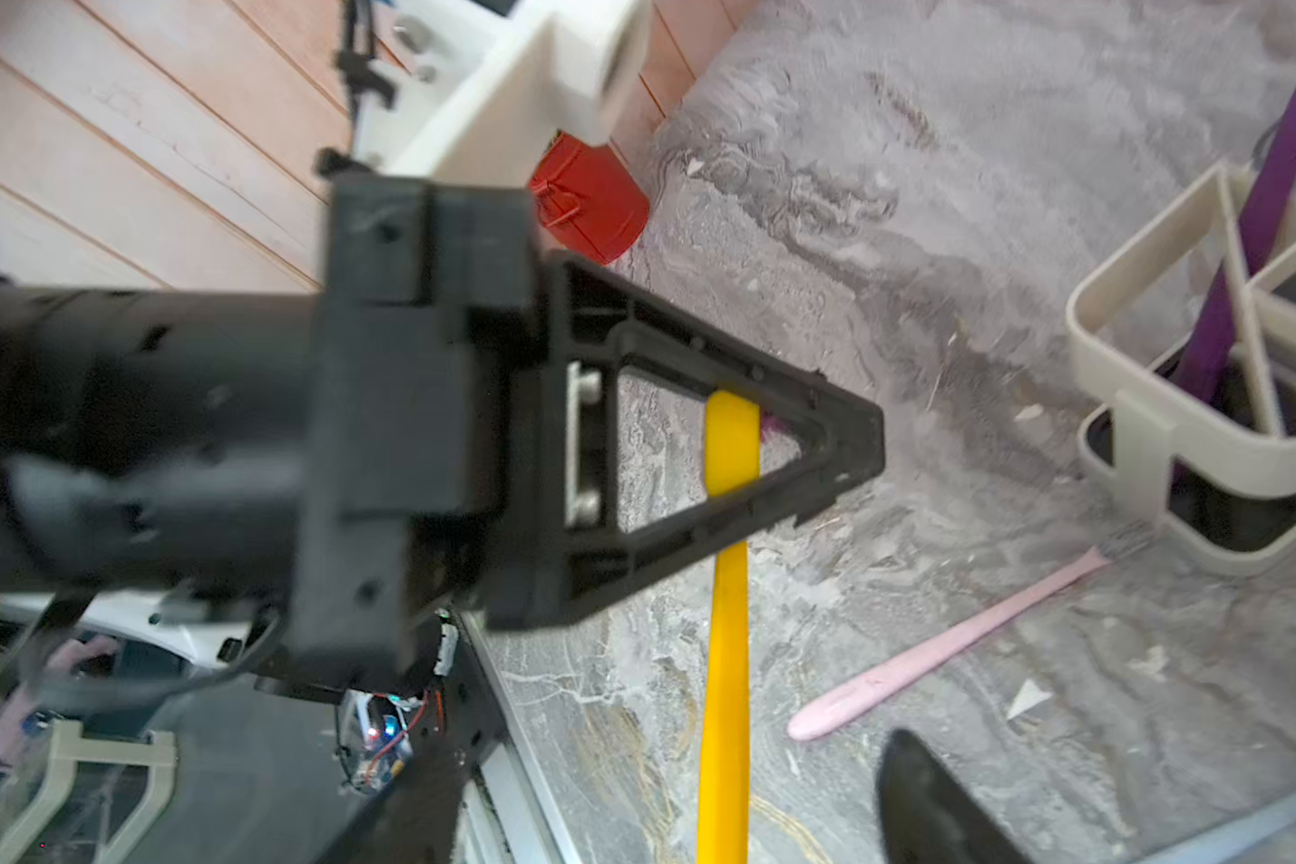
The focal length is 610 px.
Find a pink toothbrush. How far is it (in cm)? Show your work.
Pixel: (892, 674)
Endpoints: (789, 735), (1150, 532)
Apparent size = sqrt((1150 - 789)^2 + (735 - 532)^2) = 414 px
Physical size ≈ 18.9 cm
Distance = focal length * physical size / apparent size = 610 * 18.9 / 414 = 27.8 cm
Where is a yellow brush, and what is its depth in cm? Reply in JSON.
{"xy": [735, 422], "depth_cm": 13.3}
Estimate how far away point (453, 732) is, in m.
0.434
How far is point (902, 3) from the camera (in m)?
0.525
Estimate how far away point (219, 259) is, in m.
0.555
